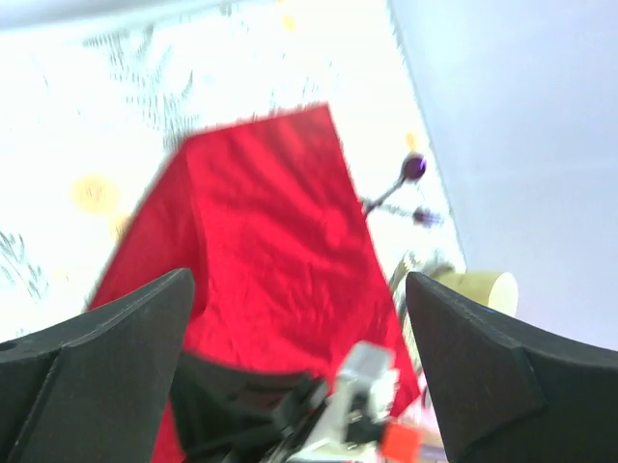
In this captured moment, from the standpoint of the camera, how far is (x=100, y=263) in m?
0.34

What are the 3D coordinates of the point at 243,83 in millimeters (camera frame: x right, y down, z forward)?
(-65, -170, 424)

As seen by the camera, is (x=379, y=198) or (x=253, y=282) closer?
(x=253, y=282)

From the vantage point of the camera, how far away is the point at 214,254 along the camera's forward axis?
0.41m

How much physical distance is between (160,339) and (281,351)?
0.36m

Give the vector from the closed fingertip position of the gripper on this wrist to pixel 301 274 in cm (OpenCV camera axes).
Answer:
(0.2, 3.1, 32.4)

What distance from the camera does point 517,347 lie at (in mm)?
76

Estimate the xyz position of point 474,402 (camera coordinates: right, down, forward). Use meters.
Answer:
(0.042, 0.041, 0.092)

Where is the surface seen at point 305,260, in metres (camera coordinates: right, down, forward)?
(0.005, 0.032, 0.476)

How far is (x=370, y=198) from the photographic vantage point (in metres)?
0.54

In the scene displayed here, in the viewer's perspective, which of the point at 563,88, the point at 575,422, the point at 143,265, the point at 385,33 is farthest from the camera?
the point at 385,33

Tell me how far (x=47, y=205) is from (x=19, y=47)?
13.0 cm

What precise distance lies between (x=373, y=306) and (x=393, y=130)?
263 mm

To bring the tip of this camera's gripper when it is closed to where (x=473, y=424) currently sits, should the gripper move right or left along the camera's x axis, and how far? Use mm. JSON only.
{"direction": "right", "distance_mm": 44}

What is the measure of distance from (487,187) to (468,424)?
58.5cm

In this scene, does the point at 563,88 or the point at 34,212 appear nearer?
the point at 34,212

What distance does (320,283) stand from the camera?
49.1 centimetres

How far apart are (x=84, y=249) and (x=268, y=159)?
21.5 centimetres

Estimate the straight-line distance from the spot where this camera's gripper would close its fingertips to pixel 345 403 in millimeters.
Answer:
97

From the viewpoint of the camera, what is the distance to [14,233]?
1.007 feet

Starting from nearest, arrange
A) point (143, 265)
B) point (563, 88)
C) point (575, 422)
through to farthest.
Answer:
point (575, 422), point (143, 265), point (563, 88)

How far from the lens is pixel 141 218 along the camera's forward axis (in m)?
0.36

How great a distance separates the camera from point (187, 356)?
0.917ft

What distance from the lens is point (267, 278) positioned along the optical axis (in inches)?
17.54

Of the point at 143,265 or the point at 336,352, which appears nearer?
the point at 143,265

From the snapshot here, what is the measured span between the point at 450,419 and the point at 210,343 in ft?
1.11

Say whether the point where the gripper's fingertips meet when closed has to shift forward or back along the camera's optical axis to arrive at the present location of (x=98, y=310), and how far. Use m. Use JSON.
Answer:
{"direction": "back", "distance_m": 0.049}
